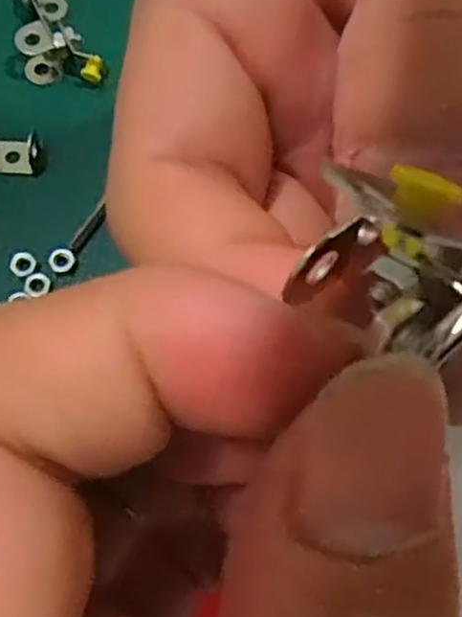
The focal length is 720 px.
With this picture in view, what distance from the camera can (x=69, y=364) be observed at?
0.06 meters

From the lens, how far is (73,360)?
63 mm

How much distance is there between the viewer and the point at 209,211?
0.09 meters

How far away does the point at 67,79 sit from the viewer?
222mm

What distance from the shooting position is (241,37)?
0.343ft

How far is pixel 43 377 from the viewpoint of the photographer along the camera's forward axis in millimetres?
62

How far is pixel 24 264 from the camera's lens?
0.20 m

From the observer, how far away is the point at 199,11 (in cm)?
10.3
